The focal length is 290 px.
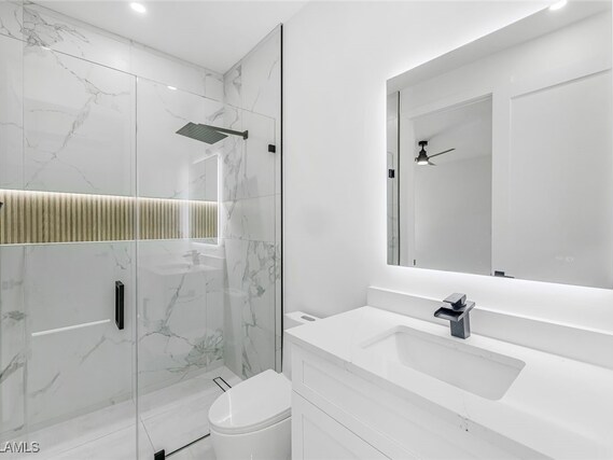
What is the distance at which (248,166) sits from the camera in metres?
2.14

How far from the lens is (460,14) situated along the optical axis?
44.3 inches

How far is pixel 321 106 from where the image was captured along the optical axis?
5.57 feet

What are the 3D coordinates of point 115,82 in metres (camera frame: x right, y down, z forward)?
(-1.12, -0.87, 1.72)

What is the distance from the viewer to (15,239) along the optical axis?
5.03 feet

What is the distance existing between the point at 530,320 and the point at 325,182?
111cm

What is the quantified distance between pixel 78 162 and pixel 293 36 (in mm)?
1521

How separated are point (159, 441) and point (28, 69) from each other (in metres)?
2.13

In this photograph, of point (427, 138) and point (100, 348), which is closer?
point (427, 138)

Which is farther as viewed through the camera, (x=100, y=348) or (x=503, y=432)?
(x=100, y=348)

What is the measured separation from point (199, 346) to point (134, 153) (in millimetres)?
1327

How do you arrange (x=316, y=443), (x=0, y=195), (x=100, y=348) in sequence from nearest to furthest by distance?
(x=316, y=443) → (x=0, y=195) → (x=100, y=348)

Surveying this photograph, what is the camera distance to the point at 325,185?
167 centimetres

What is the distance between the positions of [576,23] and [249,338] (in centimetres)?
229

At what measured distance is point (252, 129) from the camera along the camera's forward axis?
2137 millimetres

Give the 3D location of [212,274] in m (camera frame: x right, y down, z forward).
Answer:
(-0.66, 0.31, 2.08)

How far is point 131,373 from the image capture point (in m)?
1.84

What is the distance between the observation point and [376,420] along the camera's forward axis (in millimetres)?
763

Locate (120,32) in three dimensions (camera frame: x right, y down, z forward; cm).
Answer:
(-133, -141, 209)

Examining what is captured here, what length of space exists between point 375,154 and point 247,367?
5.78 ft

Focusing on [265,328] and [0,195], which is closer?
[0,195]

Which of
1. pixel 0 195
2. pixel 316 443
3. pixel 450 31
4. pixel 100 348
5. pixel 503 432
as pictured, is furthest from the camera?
pixel 100 348

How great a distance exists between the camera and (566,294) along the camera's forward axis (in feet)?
2.95
